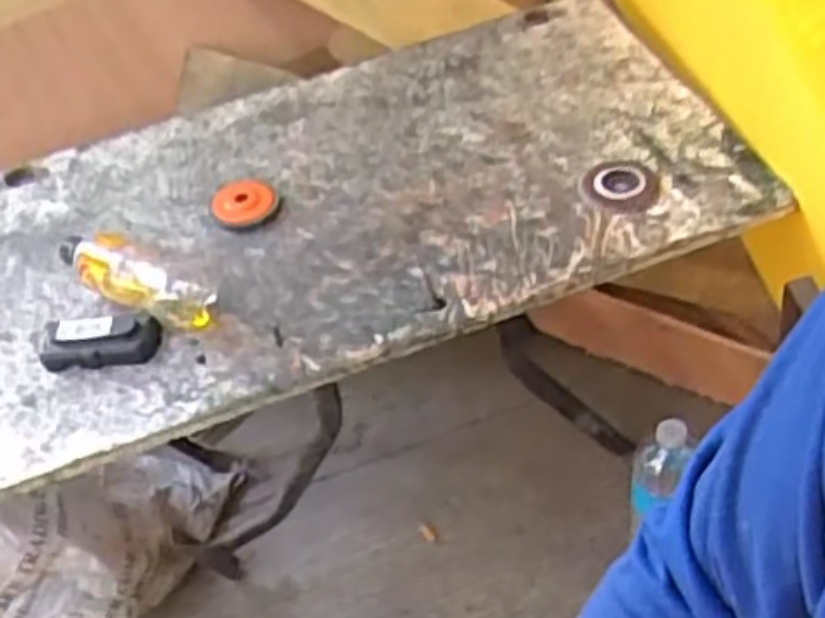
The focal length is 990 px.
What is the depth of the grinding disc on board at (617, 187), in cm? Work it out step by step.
Edges: (584, 186), (658, 186)
True size ~ 7.5 cm
Apparent size = 658 - 584 = 74 px
Depth = focal length * true size / apparent size = 990 * 7.5 / 74 = 100.3 cm
